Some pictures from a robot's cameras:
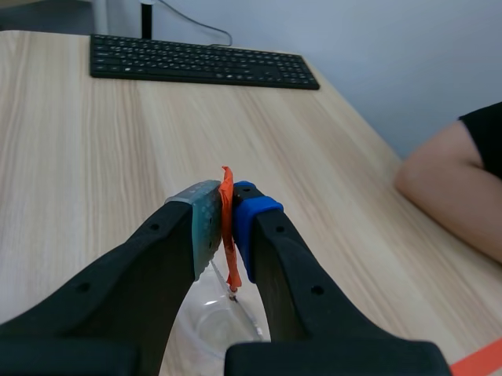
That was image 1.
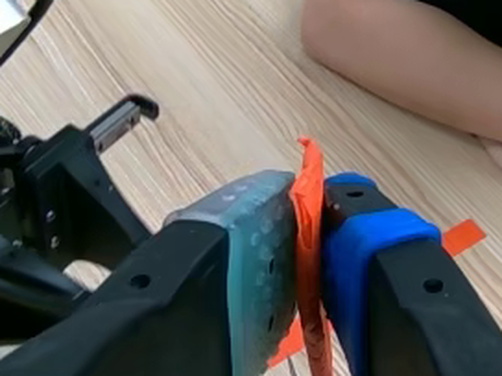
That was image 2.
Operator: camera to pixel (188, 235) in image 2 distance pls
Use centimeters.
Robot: 9.7
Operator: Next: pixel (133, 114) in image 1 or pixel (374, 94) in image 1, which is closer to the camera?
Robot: pixel (133, 114) in image 1
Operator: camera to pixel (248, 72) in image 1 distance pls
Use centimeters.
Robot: 57.5
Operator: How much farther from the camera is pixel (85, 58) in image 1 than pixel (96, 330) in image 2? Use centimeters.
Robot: 42.3
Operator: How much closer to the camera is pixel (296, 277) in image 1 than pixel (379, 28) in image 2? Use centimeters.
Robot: 49.0
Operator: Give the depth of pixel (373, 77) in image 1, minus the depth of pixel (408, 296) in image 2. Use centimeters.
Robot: 61.6
